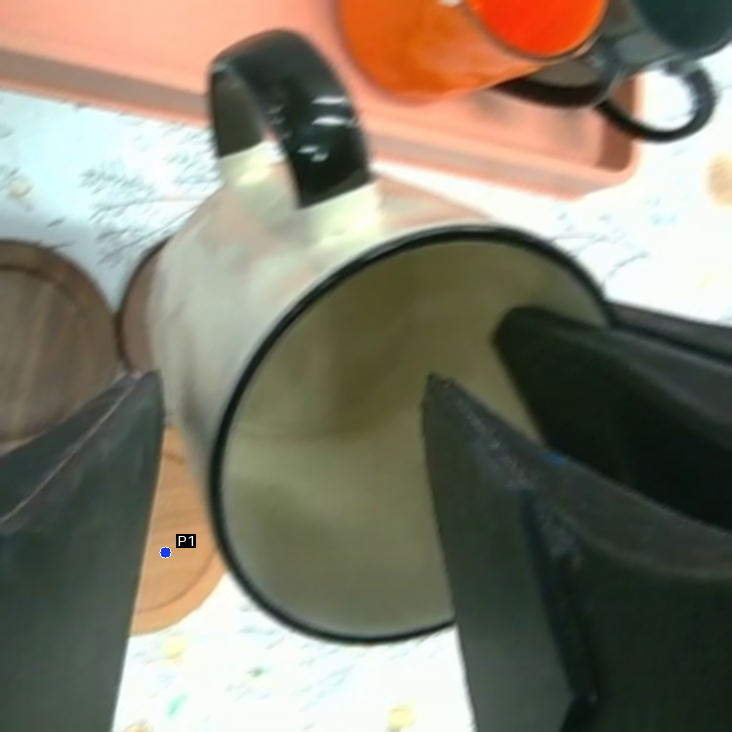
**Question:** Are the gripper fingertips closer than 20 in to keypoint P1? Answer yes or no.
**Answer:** yes

